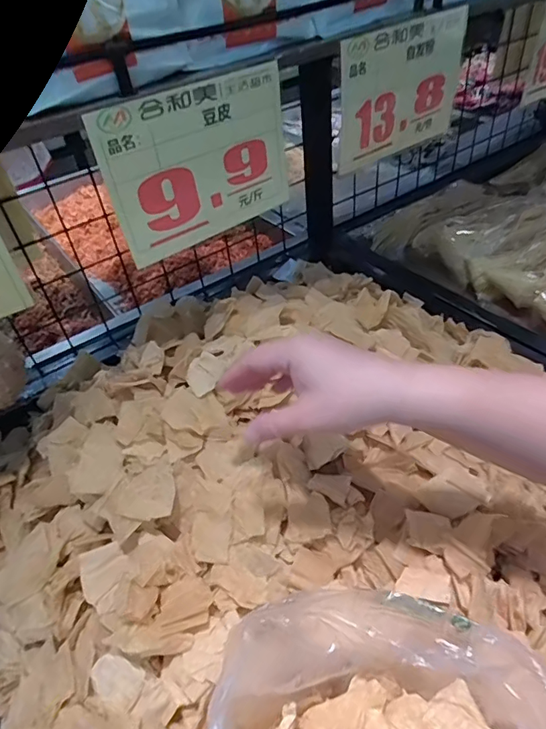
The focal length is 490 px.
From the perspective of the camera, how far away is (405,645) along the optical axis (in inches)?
12.05

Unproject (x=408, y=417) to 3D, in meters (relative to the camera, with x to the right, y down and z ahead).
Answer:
(0.091, 0.036, 0.329)

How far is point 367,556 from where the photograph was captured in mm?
464

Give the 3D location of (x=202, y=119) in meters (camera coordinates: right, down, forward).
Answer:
(-0.070, -0.243, 0.484)

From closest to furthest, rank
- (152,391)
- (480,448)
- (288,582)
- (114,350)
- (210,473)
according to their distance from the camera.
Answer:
1. (480,448)
2. (288,582)
3. (210,473)
4. (152,391)
5. (114,350)

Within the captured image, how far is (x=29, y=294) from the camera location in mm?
476

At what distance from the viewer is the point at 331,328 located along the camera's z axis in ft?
1.972

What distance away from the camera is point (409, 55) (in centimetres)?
60.2

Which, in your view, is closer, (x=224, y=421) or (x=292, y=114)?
(x=224, y=421)

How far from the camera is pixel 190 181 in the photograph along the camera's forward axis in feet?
1.680

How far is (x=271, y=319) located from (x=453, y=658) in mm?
389

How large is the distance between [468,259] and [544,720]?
728 mm

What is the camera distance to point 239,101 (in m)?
0.496

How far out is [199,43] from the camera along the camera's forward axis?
46.4 cm

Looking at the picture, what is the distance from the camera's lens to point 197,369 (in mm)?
561

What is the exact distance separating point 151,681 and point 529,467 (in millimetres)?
336

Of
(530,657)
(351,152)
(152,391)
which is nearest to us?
(530,657)

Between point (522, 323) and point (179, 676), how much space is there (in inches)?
27.34

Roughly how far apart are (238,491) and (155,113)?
0.364 m

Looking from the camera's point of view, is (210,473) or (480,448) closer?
(480,448)

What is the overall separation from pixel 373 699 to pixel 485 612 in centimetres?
16.1

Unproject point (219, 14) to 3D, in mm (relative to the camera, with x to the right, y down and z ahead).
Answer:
(-50, -329, 458)
